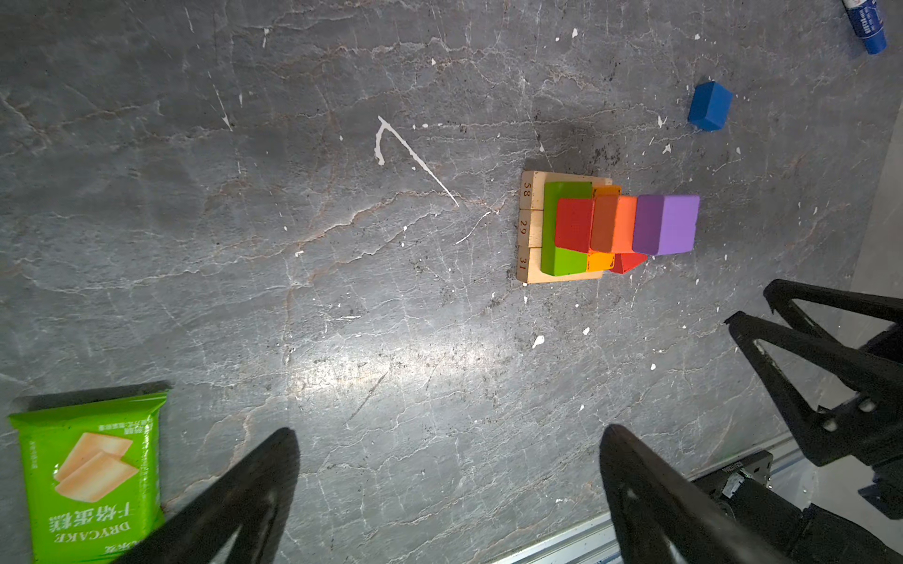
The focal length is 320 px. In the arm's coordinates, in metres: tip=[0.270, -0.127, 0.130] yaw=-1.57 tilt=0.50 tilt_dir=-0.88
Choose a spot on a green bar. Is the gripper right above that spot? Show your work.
Green bar: at (559, 259)
Going straight down, the gripper lands at: (374, 322)
Gap right in the picture ≈ 0.121 m
Gap up in the picture ≈ 0.036 m
Picture right, in the arm's axes = (cos(yaw), sin(yaw)) = (cos(-1.57), sin(-1.57)) = (0.001, -1.000)
Picture up, in the arm's axes = (-sin(yaw), cos(yaw)) = (1.000, 0.001)
Move = gap right × picture right + gap up × picture up = 0.121 × (0.001, -1.000) + 0.036 × (1.000, 0.001) = (0.036, -0.121) m
Goal = tip + move = (0.270, -0.127) + (0.036, -0.121) = (0.306, -0.248) m
Length of the move = √(0.036² + (-0.121)²) = 0.126 m
Lined up (within 0.02 m)? 0.126 ≥ 0.02, so no
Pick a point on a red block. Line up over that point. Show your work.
Red block: at (575, 210)
Going straight down, the gripper lands at: (374, 322)
Gap right in the picture ≈ 0.114 m
Gap up in the picture ≈ 0.067 m
Picture right, in the arm's axes = (cos(yaw), sin(yaw)) = (cos(-1.57), sin(-1.57)) = (0.001, -1.000)
Picture up, in the arm's axes = (-sin(yaw), cos(yaw)) = (1.000, 0.001)
Move = gap right × picture right + gap up × picture up = 0.114 × (0.001, -1.000) + 0.067 × (1.000, 0.001) = (0.067, -0.114) m
Goal = tip + move = (0.270, -0.127) + (0.067, -0.114) = (0.337, -0.241) m
Length of the move = √(0.067² + (-0.114)²) = 0.132 m
Lined up already (within 0.02 m)? 0.132 ≥ 0.02, so no
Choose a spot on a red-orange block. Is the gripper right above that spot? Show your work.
Red-orange block: at (616, 208)
Going straight down, the gripper lands at: (374, 322)
Gap right in the picture ≈ 0.115 m
Gap up in the picture ≈ 0.068 m
Picture right, in the arm's axes = (cos(yaw), sin(yaw)) = (cos(-1.57), sin(-1.57)) = (0.001, -1.000)
Picture up, in the arm's axes = (-sin(yaw), cos(yaw)) = (1.000, 0.001)
Move = gap right × picture right + gap up × picture up = 0.115 × (0.001, -1.000) + 0.068 × (1.000, 0.001) = (0.068, -0.115) m
Goal = tip + move = (0.270, -0.127) + (0.068, -0.115) = (0.338, -0.242) m
Length of the move = √(0.068² + (-0.115)²) = 0.134 m
Lined up (within 0.02 m)? 0.134 ≥ 0.02, so no
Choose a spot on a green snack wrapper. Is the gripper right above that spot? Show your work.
Green snack wrapper: at (89, 447)
Going straight down, the gripper lands at: (374, 322)
Gap right in the picture ≈ -0.134 m
Gap up in the picture ≈ -0.035 m
Picture right, in the arm's axes = (cos(yaw), sin(yaw)) = (cos(-1.57), sin(-1.57)) = (0.001, -1.000)
Picture up, in the arm's axes = (-sin(yaw), cos(yaw)) = (1.000, 0.001)
Move = gap right × picture right + gap up × picture up = -0.134 × (0.001, -1.000) + (-0.035) × (1.000, 0.001) = (-0.035, 0.134) m
Goal = tip + move = (0.270, -0.127) + (-0.035, 0.134) = (0.235, 0.007) m
Length of the move = √((-0.035)² + 0.134²) = 0.138 m
Lined up (within 0.02 m)? 0.138 ≥ 0.02, so no
